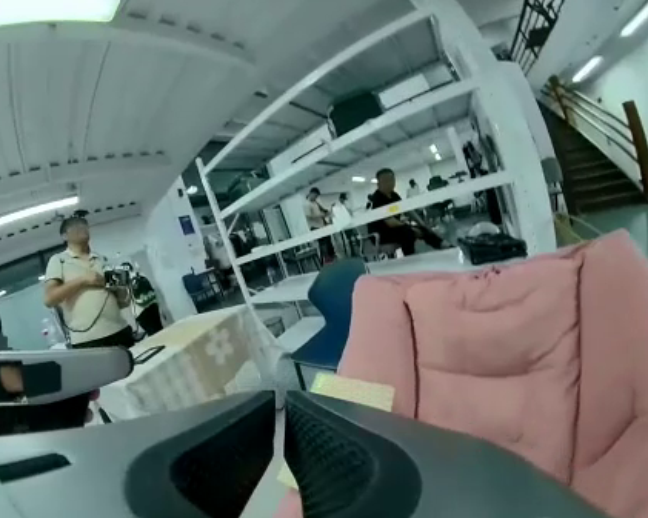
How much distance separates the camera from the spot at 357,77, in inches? 49 inches
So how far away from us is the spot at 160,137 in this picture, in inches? 93 inches
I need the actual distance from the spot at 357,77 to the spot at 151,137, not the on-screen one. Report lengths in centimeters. 254 centimeters
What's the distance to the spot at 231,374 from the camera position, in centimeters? 100 centimeters
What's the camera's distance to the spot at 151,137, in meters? 2.24 meters
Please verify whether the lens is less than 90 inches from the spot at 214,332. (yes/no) yes
